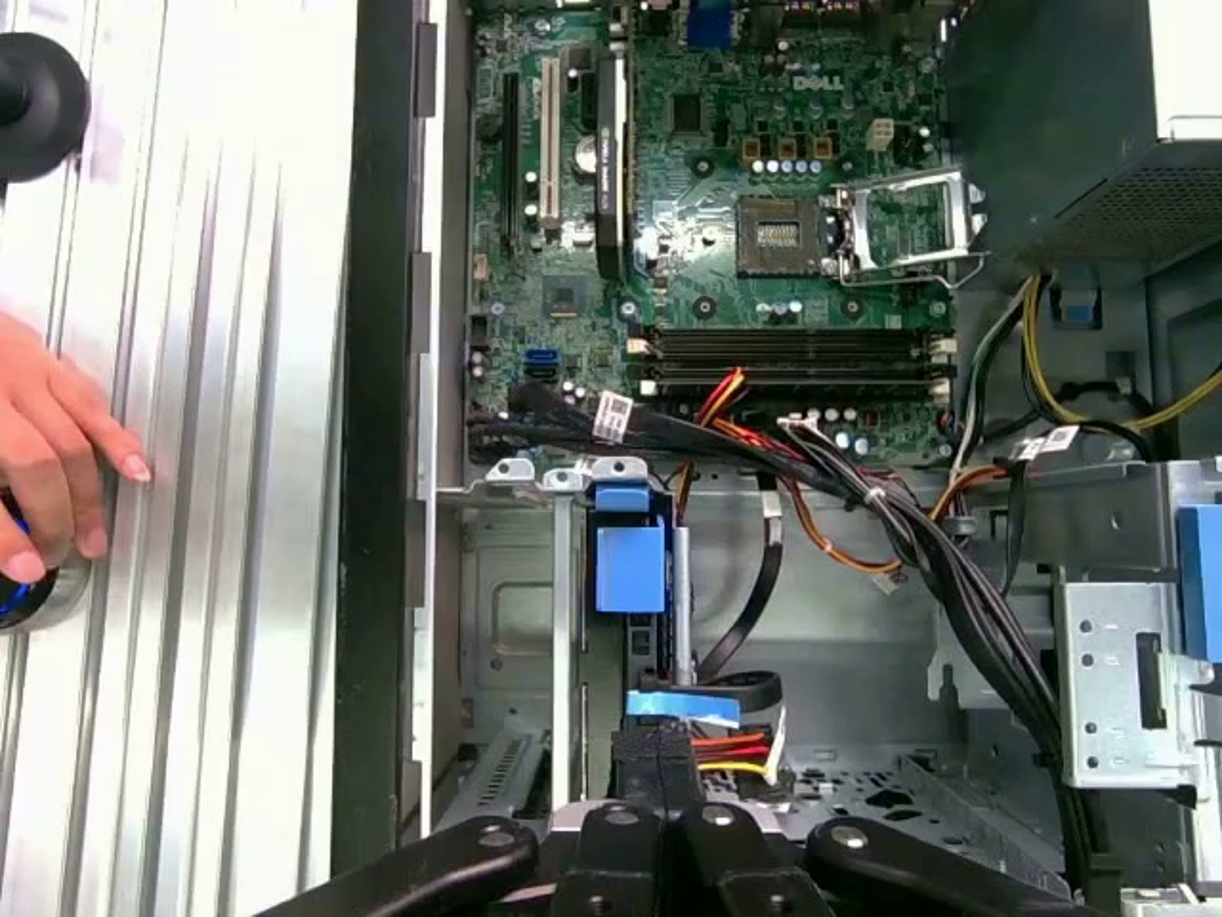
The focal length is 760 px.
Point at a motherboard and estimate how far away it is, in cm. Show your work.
Pixel: (673, 151)
Endpoints: (472, 224), (946, 236)
Apparent span = √((946 − 472)² + (236 − 224)²) = 474 px
Real span ≈ 24.1 cm
Depth = focal length × real span ÷ apparent span = 760 × 24.1 ÷ 474 = 38.6 cm
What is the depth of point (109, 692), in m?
0.389
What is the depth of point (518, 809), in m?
0.270
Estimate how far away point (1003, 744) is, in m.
0.336
